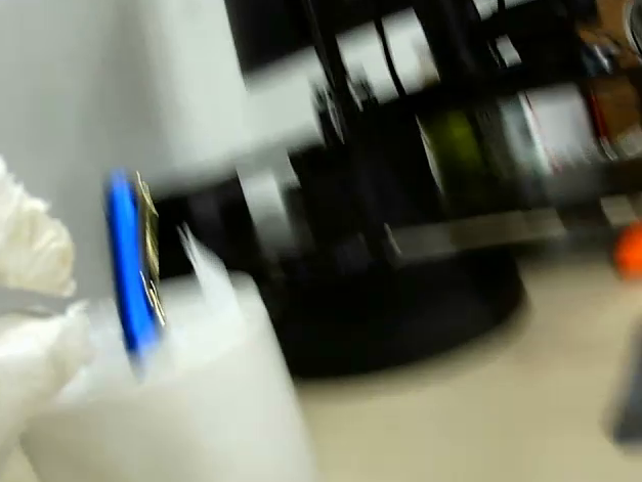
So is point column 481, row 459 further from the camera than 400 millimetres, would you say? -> no
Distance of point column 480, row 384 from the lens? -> Estimated at 230 millimetres.
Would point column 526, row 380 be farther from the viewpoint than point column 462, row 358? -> no
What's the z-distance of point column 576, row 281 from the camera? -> It's 292 millimetres away.
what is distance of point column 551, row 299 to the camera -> Maybe 282 millimetres.
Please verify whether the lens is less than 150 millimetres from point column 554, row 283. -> no
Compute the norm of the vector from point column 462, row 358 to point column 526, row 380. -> Roughly 41 millimetres.
